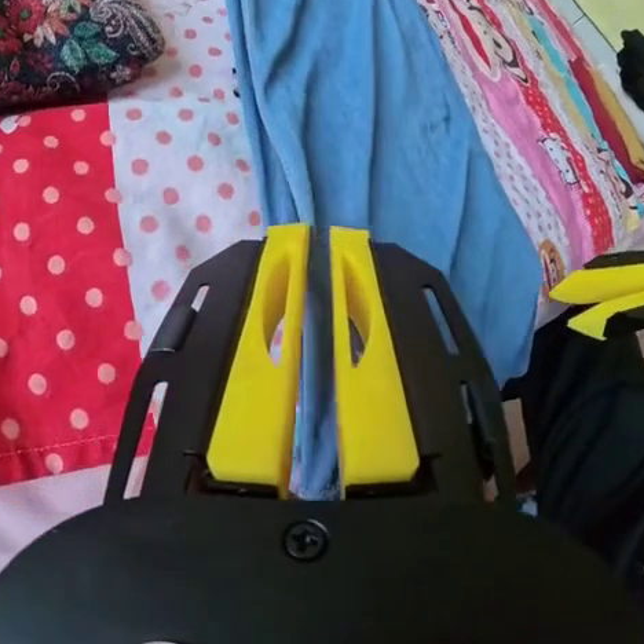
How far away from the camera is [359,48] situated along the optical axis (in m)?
0.232

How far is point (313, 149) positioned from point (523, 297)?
0.194 metres

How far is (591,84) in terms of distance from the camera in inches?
26.26

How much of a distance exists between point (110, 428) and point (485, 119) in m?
0.418

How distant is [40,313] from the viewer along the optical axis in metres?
0.121

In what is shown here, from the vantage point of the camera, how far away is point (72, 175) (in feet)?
0.434

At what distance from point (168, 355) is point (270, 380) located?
2.3 centimetres

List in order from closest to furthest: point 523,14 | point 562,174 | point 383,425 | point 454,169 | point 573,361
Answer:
1. point 383,425
2. point 454,169
3. point 562,174
4. point 573,361
5. point 523,14

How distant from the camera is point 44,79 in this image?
0.393 ft

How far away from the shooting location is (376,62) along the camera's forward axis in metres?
0.239

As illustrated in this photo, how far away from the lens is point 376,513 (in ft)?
0.186

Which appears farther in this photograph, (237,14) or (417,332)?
(237,14)

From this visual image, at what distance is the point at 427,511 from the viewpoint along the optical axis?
0.057m

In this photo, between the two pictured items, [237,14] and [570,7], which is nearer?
[237,14]

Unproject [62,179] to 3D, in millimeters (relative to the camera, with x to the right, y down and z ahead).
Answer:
(-107, -53, 130)

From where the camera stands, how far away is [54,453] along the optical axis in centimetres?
11.7

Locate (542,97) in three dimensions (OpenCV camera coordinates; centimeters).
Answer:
(34.5, -32.7, 46.7)

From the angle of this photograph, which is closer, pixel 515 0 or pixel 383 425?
pixel 383 425

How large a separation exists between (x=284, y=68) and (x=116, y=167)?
0.120 metres

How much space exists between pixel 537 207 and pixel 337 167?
0.242 m

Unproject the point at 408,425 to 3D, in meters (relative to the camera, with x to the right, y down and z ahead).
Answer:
(0.016, 0.021, 0.074)

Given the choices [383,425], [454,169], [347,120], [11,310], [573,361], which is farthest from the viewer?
[573,361]

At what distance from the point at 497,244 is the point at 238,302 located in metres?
0.240
